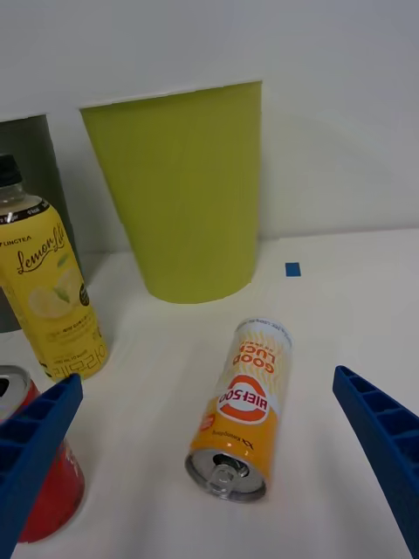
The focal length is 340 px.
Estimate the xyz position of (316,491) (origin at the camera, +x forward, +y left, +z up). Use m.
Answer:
(0.217, -0.069, -0.135)

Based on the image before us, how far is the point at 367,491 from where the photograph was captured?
0.698 feet

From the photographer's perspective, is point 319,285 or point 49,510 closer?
point 49,510

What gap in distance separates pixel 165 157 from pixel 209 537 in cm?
29.7

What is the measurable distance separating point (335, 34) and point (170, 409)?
0.463m

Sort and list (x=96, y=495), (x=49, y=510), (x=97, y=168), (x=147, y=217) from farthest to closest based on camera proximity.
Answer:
(x=97, y=168) > (x=147, y=217) > (x=96, y=495) > (x=49, y=510)

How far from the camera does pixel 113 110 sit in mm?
304

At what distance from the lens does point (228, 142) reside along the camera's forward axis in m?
0.329

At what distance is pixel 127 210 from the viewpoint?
0.375m

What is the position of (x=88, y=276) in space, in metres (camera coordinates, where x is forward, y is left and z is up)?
(0.521, 0.182, 0.006)

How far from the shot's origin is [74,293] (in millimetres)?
297

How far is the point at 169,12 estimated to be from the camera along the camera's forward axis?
0.415m

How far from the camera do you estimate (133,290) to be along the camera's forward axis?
1.539ft

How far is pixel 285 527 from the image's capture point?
0.664ft

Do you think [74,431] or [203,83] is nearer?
[74,431]

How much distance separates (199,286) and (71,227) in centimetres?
19.5

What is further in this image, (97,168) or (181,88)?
(97,168)

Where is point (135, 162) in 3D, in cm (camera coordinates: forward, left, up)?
(32.9, 7.0, 11.4)

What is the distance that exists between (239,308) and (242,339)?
126 mm

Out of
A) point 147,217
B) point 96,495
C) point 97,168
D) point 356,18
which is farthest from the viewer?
point 97,168

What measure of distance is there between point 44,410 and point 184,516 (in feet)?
0.479

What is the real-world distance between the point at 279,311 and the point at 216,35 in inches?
13.74

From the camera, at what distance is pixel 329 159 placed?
487mm
